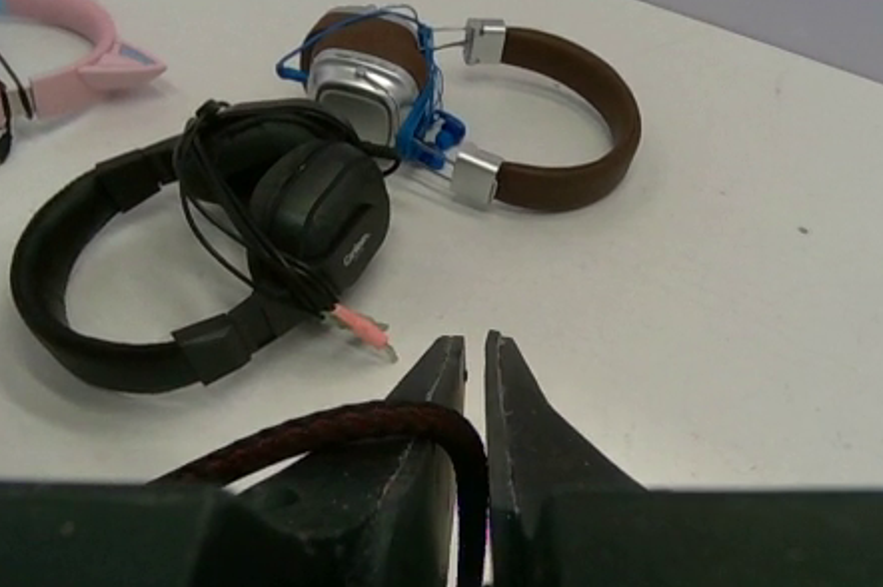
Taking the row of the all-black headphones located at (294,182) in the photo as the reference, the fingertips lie below it.
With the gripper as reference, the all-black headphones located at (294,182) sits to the left.
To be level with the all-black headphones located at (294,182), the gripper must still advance 7.2 in.
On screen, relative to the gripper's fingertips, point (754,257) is higher.
